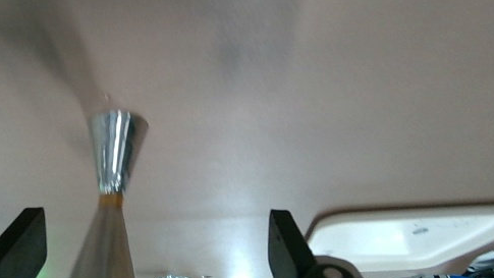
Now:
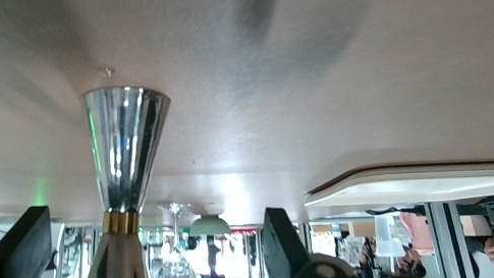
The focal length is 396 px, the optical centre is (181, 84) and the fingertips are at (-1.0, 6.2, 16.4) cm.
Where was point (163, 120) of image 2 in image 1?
[145, 138]
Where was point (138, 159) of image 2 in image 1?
[125, 160]
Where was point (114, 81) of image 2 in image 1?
[110, 106]
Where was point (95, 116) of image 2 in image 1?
[96, 132]
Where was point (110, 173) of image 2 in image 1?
[104, 169]
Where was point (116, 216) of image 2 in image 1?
[105, 198]
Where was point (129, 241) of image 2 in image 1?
[117, 212]
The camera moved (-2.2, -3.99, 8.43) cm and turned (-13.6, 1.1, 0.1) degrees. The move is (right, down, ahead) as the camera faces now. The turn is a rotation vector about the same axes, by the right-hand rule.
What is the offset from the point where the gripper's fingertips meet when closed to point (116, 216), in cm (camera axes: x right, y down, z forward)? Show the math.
Same point in image 1: (105, 198)
Lens distortion: small
With the camera's turn undone = (105, 198) rotated by (13.6, -1.1, -0.1) degrees = (100, 101)
Shift in y = 101 - 216 = -115 px
Pixels from centre = 101 - 84 = 17 px
Depth = (focal length · move down - pixels from centre · move ahead) / shift = (396 · (-3.99) - 17 · 8.43) / (-115) = (-1580.04 - 143.31) / (-115) = -1723.35 / (-115) = 15.0 cm
Right of the camera = (x - centre x) · depth / focal length = (116 - 181) · 15.0 / 396 = -2.5 cm
Down from the camera = (y - centre y) · depth / focal length = (216 - 84) · 15.0 / 396 = 5.0 cm
Offset = (right, down, depth) - fingertips = (-2.5, 5.0, 15.0) - (-1.0, 6.2, 16.4) = (-1.5, -1.2, -1.4) cm
Would closing now pinch that exact spot? maybe
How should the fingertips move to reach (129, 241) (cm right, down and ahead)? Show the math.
Same point in image 1: (117, 212)
Lens distortion: small
With the camera's turn undone = (117, 212) rotated by (13.6, -1.1, -0.1) degrees = (112, 114)
Shift in y = 114 - 241 = -127 px
Pixels from centre = 114 - 84 = 30 px
Depth = (focal length · move down - pixels from centre · move ahead) / shift = (396 · (-3.99) - 30 · 8.43) / (-127) = (-1580.04 - 252.9) / (-127) = -1832.94 / (-127) = 14.4 cm
Right of the camera = (x - centre x) · depth / focal length = (129 - 181) · 14.4 / 396 = -1.9 cm
Down from the camera = (y - centre y) · depth / focal length = (241 - 84) · 14.4 / 396 = 5.7 cm
Offset = (right, down, depth) - fingertips = (-1.9, 5.7, 14.4) - (-1.0, 6.2, 16.4) = (-0.9, -0.5, -2.0) cm
Would closing now pinch that exact spot? yes
